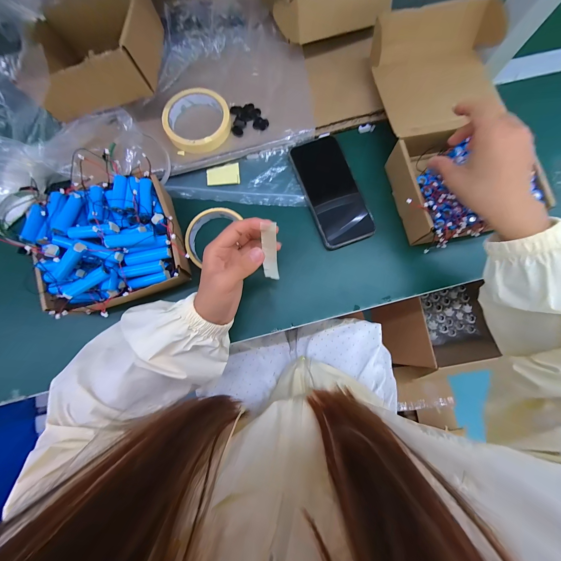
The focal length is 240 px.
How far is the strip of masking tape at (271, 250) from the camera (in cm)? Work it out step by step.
Edge pixels: (268, 221), (271, 279)
True size ≈ 6.5 cm
Size in the image = sqrt((271 - 268)^2 + (279 - 221)^2) = 58 px
Depth = focal length * true size / size in the image = 240 * 6.5 / 58 = 26.9 cm
